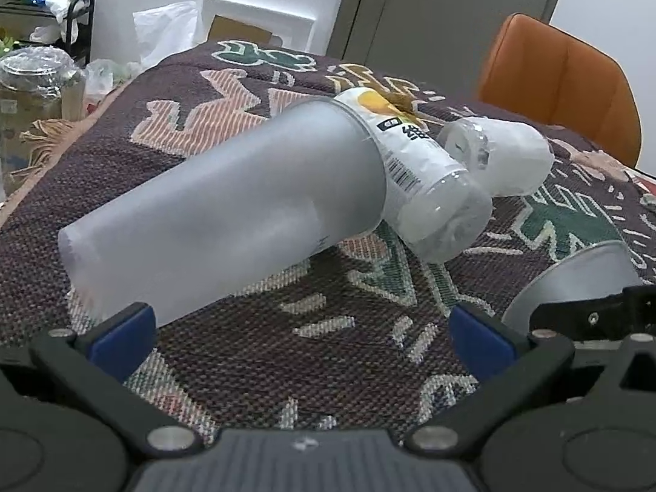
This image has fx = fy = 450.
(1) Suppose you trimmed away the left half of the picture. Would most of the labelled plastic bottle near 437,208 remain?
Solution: yes
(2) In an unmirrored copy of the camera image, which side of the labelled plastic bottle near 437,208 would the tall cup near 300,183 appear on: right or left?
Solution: left
